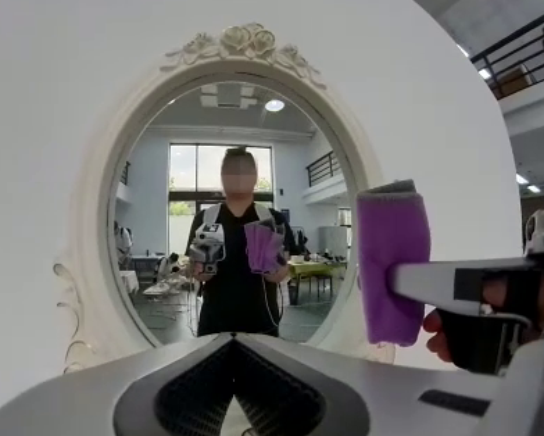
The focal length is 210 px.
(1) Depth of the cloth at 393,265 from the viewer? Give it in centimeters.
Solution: 15.2
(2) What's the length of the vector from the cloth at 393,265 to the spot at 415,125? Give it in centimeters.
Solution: 45.6
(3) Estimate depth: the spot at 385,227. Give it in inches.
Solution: 5.9
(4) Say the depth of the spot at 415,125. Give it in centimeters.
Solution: 44.2
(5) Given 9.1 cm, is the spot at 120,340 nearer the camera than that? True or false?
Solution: false
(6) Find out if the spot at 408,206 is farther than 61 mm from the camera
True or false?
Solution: true
